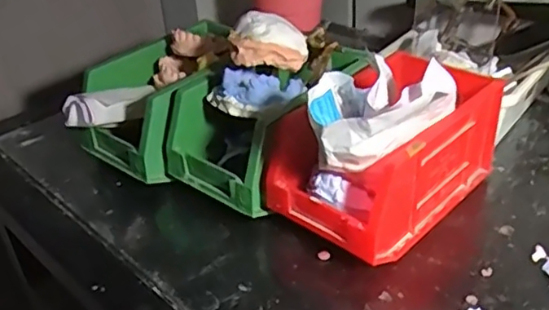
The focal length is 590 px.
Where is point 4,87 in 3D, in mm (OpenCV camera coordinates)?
(-326, -81, 708)

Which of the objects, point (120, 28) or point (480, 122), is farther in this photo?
point (120, 28)

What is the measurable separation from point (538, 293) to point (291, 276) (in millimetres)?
164

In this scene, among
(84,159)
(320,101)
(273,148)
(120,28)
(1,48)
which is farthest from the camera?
(120,28)

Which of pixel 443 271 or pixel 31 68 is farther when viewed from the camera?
pixel 31 68

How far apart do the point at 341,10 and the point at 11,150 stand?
1.430 feet

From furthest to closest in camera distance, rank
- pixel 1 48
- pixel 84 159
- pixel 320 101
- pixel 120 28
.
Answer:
1. pixel 120 28
2. pixel 1 48
3. pixel 84 159
4. pixel 320 101

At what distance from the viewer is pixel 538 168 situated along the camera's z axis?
494 mm

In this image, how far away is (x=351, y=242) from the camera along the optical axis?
0.39 metres

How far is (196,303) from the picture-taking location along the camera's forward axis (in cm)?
39.5

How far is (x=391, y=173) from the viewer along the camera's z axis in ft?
1.21

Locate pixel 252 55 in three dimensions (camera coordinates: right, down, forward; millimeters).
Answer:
(-16, -75, 444)

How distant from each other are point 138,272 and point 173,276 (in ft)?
0.09

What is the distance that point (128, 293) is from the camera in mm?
412

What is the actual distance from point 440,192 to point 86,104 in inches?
11.48

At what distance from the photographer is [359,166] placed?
0.39m

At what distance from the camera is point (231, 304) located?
392 mm

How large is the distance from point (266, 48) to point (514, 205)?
226 mm

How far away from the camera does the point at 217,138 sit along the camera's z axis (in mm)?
510

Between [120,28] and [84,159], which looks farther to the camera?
[120,28]

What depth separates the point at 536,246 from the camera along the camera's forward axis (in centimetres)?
41.0

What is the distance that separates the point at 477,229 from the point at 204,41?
0.29 meters

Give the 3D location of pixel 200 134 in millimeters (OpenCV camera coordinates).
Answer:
(-62, -18, 496)
